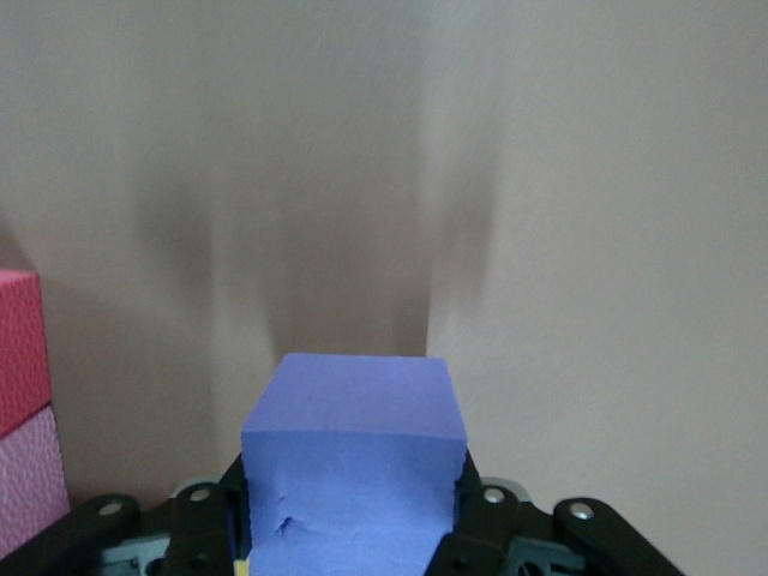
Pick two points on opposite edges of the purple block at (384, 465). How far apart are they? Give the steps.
Actual span ≈ 5.7 cm
Edge pixels: (245, 465), (462, 465)
Span in the image = 462 − 245 = 217 px
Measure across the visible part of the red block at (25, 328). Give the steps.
Actual span ≈ 6.3 cm
Edge pixels: (25, 273), (25, 420)
Span in the image = 420 − 273 = 147 px
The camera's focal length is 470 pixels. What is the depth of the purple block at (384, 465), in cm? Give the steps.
Distance from the camera = focal length × actual span ÷ span in the image = 470 × 5.7 ÷ 217 = 12.3 cm
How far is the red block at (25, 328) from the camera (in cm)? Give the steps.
Distance from the camera = focal length × actual span ÷ span in the image = 470 × 6.3 ÷ 147 = 20.1 cm
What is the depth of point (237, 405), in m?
0.212
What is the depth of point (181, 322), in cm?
20.2
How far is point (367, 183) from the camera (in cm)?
18.7
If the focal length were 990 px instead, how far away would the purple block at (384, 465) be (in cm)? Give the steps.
Distance from the camera = focal length × actual span ÷ span in the image = 990 × 5.7 ÷ 217 = 26.0 cm
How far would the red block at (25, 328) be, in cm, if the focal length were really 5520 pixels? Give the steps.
Distance from the camera = focal length × actual span ÷ span in the image = 5520 × 6.3 ÷ 147 = 236.6 cm
